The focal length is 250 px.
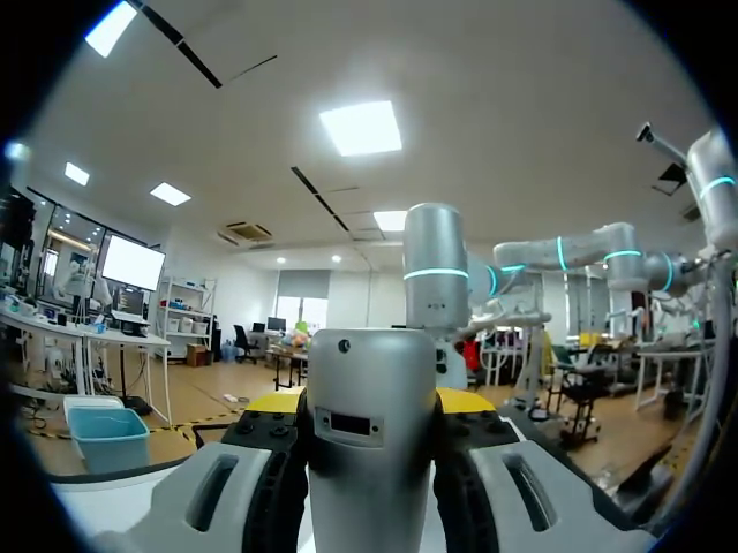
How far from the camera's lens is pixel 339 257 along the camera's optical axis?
496.2 centimetres

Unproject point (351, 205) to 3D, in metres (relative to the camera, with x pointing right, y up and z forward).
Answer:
(-0.318, 1.074, 3.159)

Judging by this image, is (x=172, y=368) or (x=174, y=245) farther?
(x=174, y=245)

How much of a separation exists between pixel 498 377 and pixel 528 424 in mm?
4369

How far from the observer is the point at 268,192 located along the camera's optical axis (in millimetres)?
2788

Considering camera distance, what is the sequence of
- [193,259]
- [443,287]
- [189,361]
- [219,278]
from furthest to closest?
[219,278]
[193,259]
[189,361]
[443,287]

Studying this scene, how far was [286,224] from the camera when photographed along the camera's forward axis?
3718 mm

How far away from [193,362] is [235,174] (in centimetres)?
321.6

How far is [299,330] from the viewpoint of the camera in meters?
2.41

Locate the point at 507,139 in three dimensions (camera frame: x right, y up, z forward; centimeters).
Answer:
(119.5, 130.8, 166.6)

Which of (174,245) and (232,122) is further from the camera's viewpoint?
(174,245)

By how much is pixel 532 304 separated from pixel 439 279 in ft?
7.42

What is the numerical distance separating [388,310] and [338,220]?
244.4 centimetres

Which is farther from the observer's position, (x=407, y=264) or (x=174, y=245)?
(x=174, y=245)

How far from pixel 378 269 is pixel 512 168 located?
3820mm

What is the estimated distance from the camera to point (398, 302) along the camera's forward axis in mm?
5300

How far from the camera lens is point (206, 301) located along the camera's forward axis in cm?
423.6

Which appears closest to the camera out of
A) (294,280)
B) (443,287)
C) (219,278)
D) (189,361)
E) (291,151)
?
(443,287)

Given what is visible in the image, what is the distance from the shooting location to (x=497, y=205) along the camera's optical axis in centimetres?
278.0

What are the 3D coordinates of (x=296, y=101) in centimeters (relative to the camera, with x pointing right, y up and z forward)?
(-61.5, 145.2, 145.4)

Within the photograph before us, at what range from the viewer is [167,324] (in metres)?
3.02

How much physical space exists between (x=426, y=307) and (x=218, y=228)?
4.71 meters

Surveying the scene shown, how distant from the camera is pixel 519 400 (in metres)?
1.91
